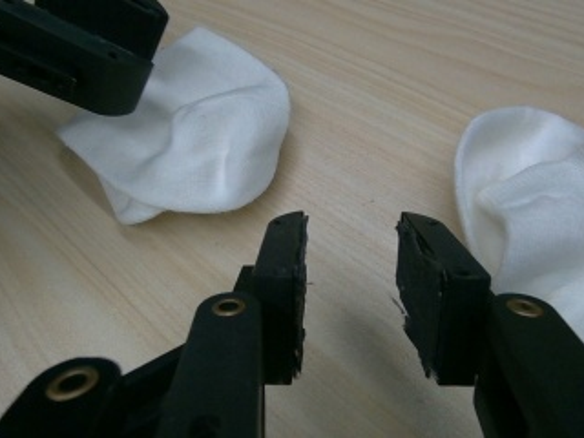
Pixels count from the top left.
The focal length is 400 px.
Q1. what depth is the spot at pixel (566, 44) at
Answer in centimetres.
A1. 17.9 centimetres

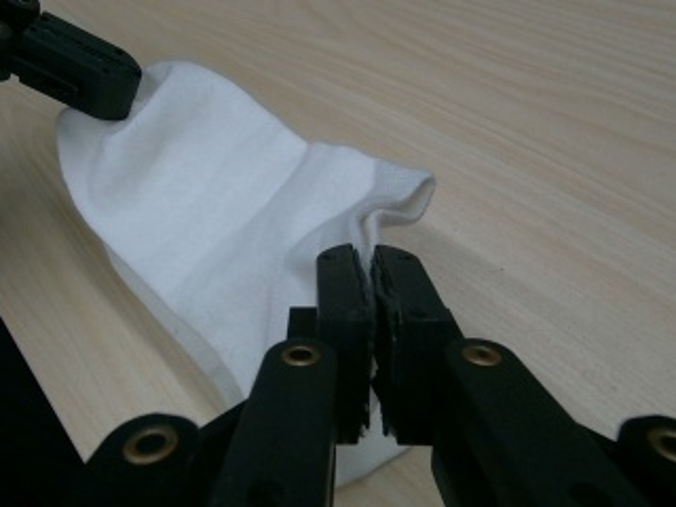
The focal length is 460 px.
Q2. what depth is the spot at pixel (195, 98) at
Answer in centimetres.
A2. 17.9 centimetres

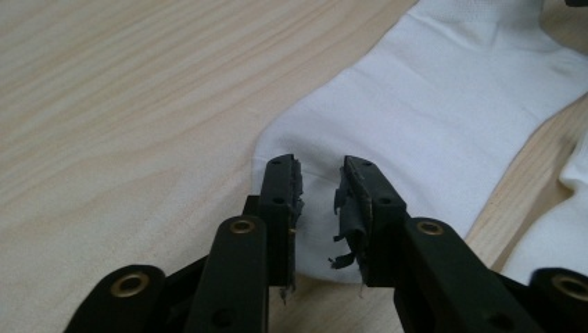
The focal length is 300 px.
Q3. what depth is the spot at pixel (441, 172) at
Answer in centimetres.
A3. 12.5 centimetres

